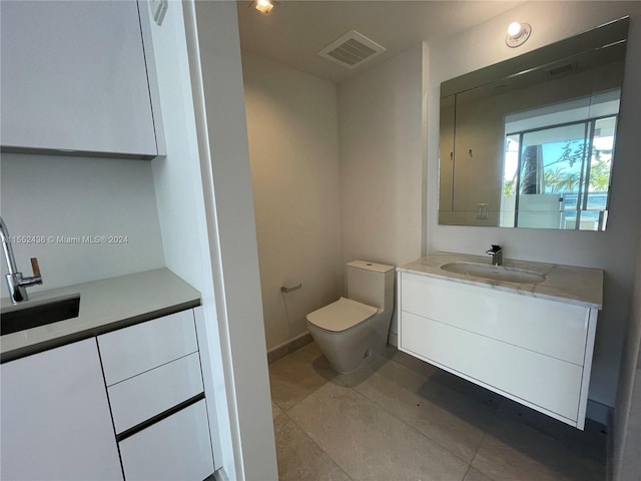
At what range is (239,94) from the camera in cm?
86

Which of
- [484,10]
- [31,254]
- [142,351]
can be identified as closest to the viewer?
[142,351]

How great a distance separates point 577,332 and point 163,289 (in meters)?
1.76

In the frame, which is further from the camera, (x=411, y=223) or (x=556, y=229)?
(x=411, y=223)

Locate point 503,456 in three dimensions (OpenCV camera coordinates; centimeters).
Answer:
(90, 106, 129)

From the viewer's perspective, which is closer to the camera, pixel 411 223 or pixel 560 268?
pixel 560 268

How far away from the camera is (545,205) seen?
1.46m

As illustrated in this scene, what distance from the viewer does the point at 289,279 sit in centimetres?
221

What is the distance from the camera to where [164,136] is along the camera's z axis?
3.97 ft

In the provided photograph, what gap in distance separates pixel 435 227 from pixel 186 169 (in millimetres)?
1684

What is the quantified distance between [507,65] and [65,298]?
2606mm

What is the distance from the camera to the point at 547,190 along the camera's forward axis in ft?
4.76

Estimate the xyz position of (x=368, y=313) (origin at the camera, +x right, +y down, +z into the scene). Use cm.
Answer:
(36, 55, 198)

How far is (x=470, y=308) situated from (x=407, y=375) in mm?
830

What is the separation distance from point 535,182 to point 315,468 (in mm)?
1902

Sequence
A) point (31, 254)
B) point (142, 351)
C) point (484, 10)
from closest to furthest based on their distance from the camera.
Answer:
point (142, 351), point (31, 254), point (484, 10)

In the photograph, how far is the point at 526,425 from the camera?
1.46m

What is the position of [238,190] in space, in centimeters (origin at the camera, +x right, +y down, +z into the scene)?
(-27, -17, 88)

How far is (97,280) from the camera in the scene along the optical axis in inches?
54.7

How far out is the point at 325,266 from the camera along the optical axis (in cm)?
248

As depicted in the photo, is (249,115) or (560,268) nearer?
(560,268)

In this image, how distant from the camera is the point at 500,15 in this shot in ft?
4.95

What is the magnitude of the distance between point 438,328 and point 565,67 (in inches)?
59.6
